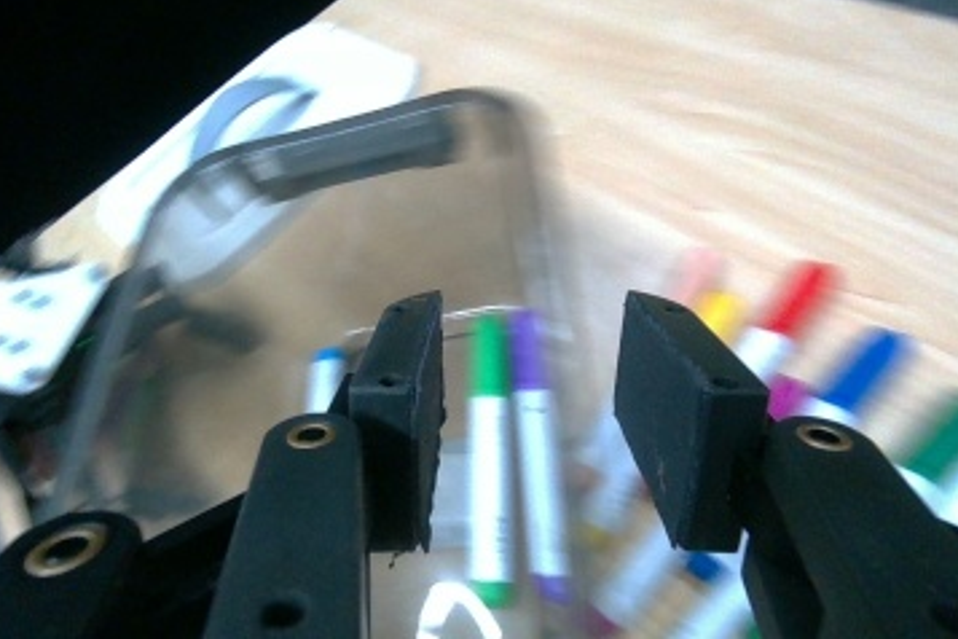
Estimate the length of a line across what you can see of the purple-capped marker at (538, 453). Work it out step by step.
Actual span ≈ 13.5 cm
Endpoints: (525, 309), (553, 601)
Span in pixels = √((553 - 525)² + (601 - 309)²) = 293 px
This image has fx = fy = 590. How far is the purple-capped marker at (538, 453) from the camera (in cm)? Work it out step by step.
Distance = focal length × actual span / span in pixels = 590 × 13.5 / 293 = 27.2 cm
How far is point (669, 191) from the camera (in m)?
0.331
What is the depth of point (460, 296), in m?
0.332
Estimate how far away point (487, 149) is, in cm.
23.0
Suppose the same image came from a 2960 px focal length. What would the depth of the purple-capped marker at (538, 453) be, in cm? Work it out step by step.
Distance = focal length × actual span / span in pixels = 2960 × 13.5 / 293 = 136.4 cm
